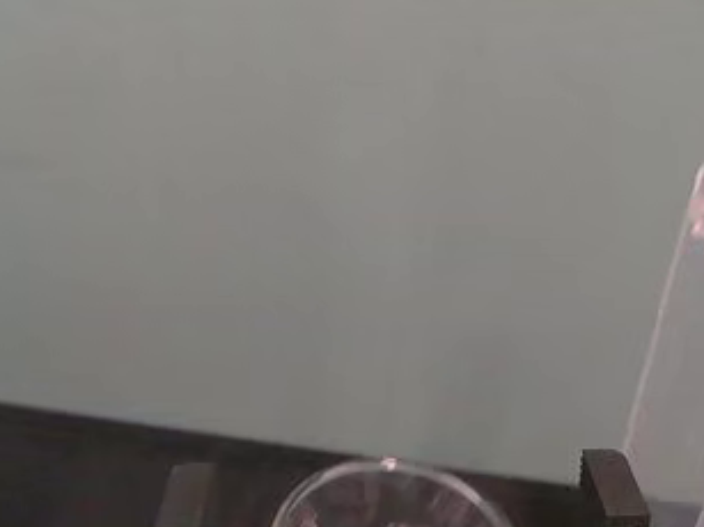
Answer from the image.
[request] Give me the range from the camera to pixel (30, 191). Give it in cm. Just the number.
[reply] 67.3
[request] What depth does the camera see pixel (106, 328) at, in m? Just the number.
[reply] 0.738
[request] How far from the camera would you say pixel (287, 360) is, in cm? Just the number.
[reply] 73.3
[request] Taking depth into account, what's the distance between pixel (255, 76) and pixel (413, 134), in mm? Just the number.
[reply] 113
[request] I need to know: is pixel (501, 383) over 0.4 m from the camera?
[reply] yes
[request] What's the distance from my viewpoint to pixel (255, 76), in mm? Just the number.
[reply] 597
